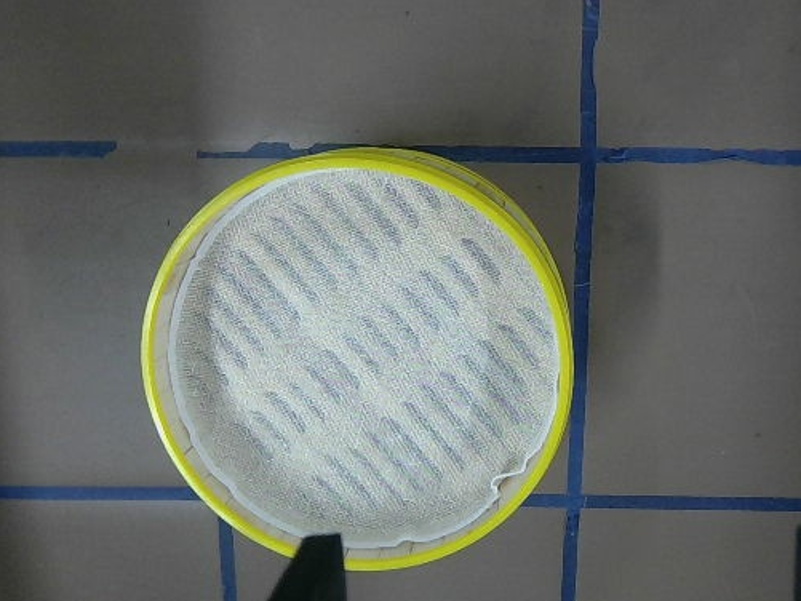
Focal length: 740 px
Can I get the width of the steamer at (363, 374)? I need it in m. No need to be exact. 0.22 metres or so.
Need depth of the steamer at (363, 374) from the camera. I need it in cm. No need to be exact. Around 41 centimetres.
